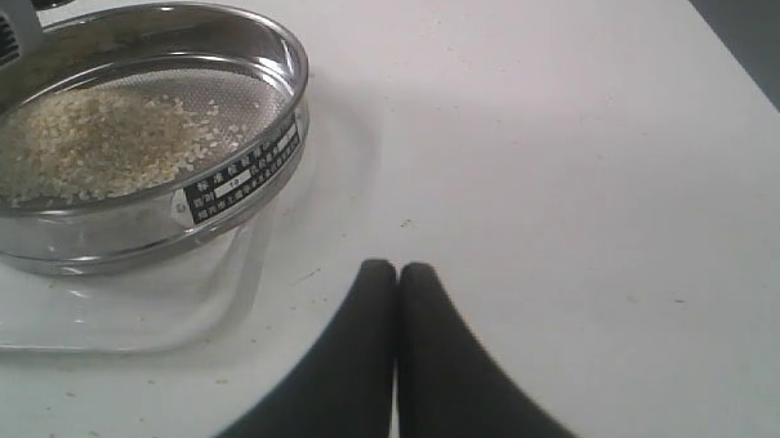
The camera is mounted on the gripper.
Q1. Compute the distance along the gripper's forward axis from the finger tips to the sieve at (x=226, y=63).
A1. approximately 34.0 centimeters

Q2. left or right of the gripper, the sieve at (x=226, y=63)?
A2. left

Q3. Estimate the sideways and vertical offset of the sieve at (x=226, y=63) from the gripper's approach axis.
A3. 11.7 centimeters left, 3.5 centimeters down

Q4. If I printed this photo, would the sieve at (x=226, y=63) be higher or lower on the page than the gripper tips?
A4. higher

